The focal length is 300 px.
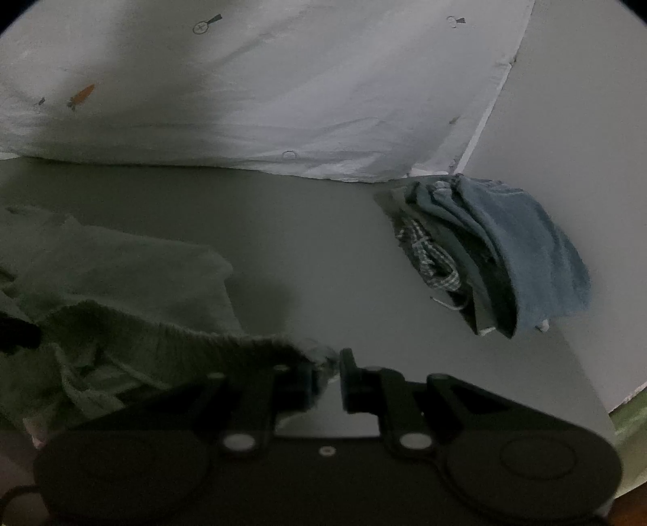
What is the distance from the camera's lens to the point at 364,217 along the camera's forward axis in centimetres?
52.3

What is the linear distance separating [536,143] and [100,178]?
2.914ft

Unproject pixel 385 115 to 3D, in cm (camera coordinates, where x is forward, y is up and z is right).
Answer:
(51.8, 32.0, 10.7)

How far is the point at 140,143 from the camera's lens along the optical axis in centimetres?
42.1

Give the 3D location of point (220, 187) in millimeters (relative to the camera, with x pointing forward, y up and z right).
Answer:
(467, 156, -185)

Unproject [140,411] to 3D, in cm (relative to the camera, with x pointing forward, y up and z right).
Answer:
(6.0, -3.3, -4.8)

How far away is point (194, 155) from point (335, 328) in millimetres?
399

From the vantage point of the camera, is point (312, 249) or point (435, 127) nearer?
point (312, 249)

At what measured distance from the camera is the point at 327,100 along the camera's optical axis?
459 millimetres

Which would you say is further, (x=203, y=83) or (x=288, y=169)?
(x=288, y=169)

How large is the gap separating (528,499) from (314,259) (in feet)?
1.24

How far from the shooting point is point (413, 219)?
19.45 inches

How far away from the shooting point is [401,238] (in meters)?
0.50

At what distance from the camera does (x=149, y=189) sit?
41.5 cm

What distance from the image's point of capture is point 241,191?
475 mm

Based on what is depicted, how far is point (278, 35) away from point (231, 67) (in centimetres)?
9.2

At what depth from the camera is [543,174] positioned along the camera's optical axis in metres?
0.50

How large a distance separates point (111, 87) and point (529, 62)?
876 mm

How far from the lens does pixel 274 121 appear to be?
464 mm

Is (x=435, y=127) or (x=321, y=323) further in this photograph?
(x=435, y=127)

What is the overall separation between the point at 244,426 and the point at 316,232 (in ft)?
1.31
